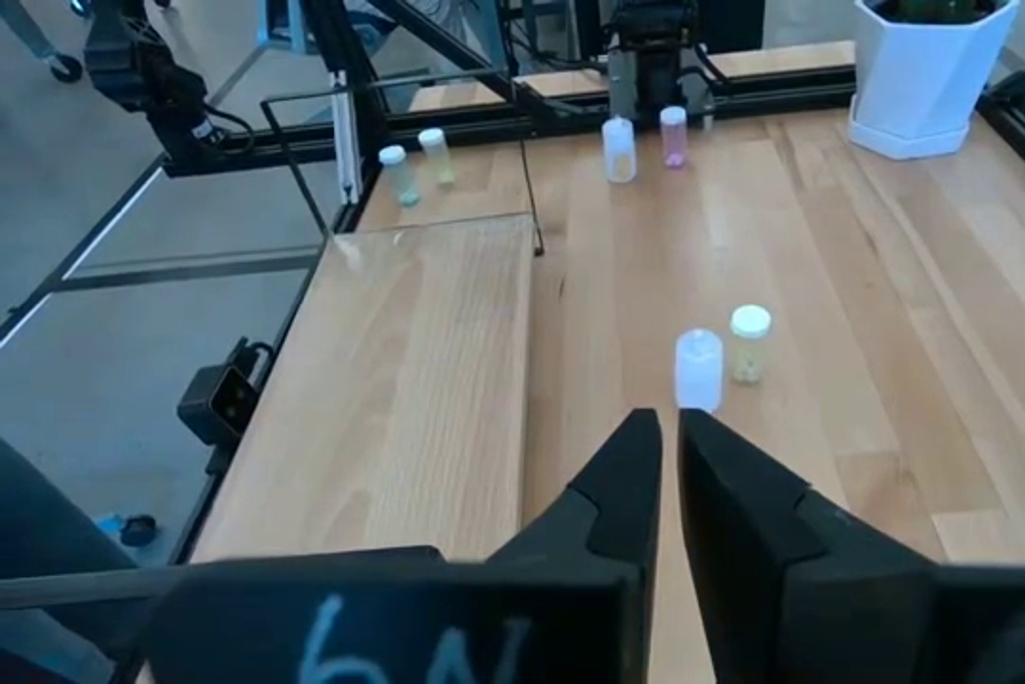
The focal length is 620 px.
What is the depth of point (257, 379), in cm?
49.4
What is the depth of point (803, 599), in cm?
5.6
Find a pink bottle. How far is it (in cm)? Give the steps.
Position in the image: (672, 116)
Endpoints: (673, 107), (673, 168)
Size in the image = 168 - 107 = 61 px
Real size ≈ 6.7 cm
Distance = focal length · real size / size in the image = 620 · 6.7 / 61 = 68.1 cm
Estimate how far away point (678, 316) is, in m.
0.529
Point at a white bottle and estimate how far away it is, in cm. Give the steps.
Position in the image: (617, 126)
Endpoints: (617, 116), (622, 181)
Size in the image = √((622 - 617)² + (181 - 116)²) = 65 px
Real size ≈ 6.8 cm
Distance = focal length · real size / size in the image = 620 · 6.8 / 65 = 64.9 cm
